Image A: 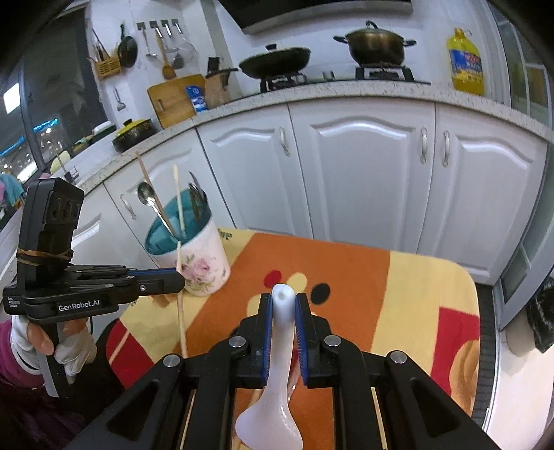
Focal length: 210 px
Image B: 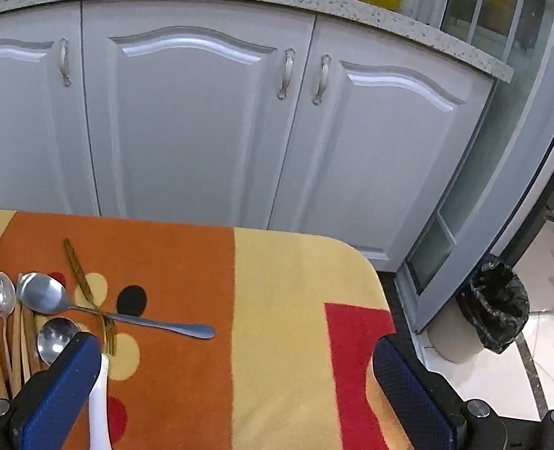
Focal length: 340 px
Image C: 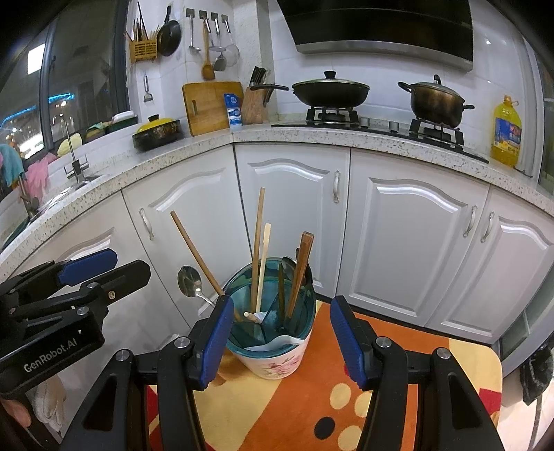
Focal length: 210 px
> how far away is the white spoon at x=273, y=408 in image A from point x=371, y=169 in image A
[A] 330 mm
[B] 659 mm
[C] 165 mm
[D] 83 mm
[B]
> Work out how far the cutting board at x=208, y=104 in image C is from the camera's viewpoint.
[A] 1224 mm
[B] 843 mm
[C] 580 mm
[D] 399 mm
[B]
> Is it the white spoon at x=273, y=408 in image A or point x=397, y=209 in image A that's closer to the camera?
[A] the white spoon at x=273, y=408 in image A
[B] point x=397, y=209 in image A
[A]
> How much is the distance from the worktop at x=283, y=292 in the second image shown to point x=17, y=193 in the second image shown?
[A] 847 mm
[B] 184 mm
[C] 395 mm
[A]
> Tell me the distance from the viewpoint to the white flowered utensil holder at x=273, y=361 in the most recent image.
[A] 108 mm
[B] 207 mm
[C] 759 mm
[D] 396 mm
[B]
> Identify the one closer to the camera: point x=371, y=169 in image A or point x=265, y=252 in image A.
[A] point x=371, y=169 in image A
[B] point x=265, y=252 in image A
[B]
